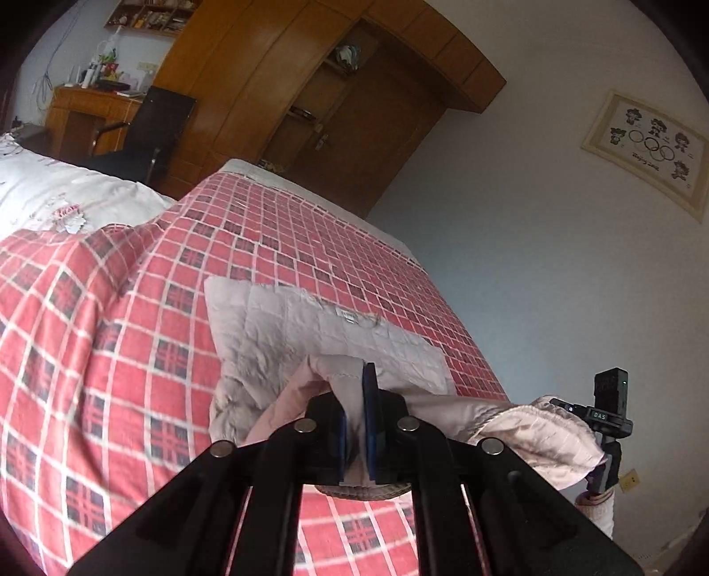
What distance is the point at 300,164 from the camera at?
2358 mm
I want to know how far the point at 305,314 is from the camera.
440 mm
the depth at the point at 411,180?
2404 mm
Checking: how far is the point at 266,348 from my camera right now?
340 mm
